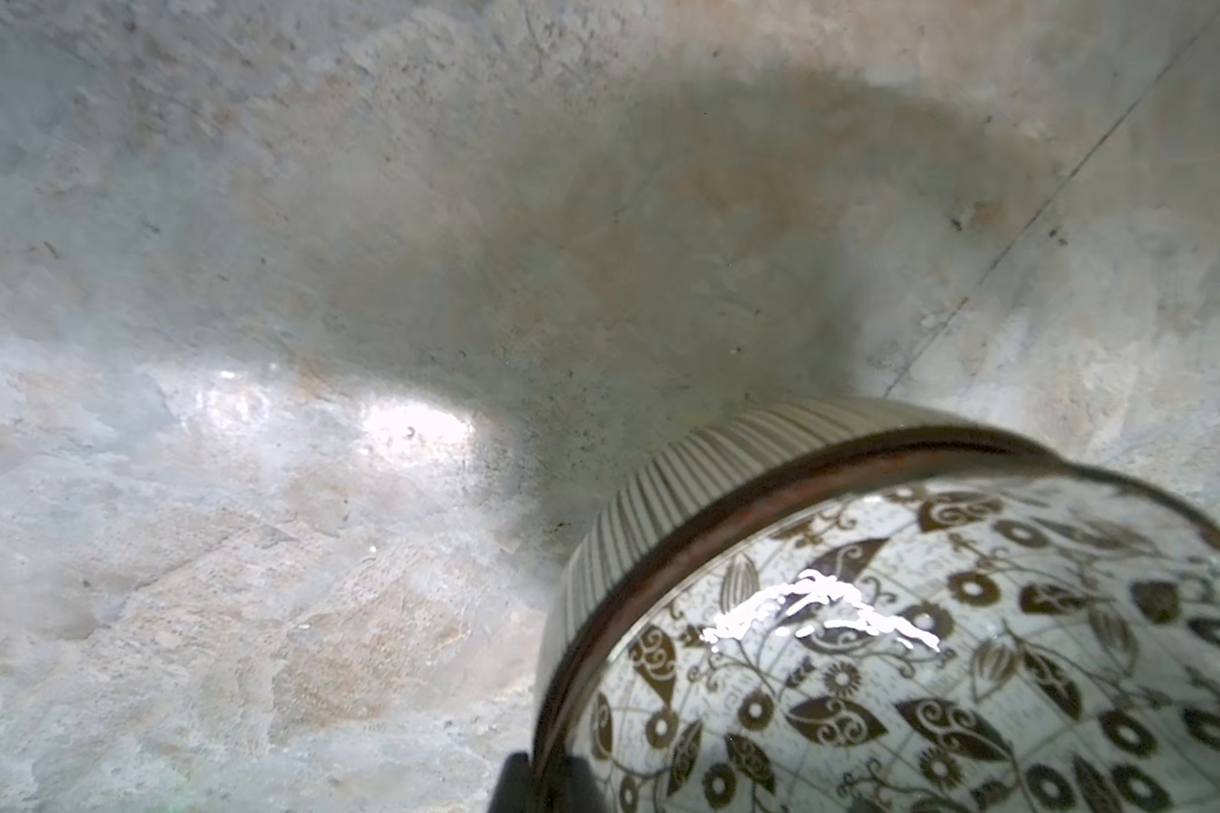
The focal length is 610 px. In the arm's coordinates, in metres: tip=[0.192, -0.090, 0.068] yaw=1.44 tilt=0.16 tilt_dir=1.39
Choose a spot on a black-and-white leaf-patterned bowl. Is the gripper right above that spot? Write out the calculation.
Black-and-white leaf-patterned bowl: at (920, 722)
Going straight down, the gripper lands at: (487, 526)
Gap right in the image ≈ 0.093 m
Gap up in the image ≈ -0.029 m
Image right, in the arm's axes = (cos(yaw), sin(yaw)) = (cos(1.44), sin(1.44)) = (0.130, 0.991)
Image up, in the arm's axes = (-sin(yaw), cos(yaw)) = (-0.991, 0.130)
Move = gap right × image right + gap up × image up = 0.093 × (0.130, 0.991) + (-0.029) × (-0.991, 0.130) = (0.041, 0.088) m
New position = tip + move = (0.192, -0.090) + (0.041, 0.088) = (0.233, -0.002) m
Distance to move = √(0.041² + 0.088²) = 0.097 m
Lined up (within 0.02 m)? 0.097 ≥ 0.02, so no
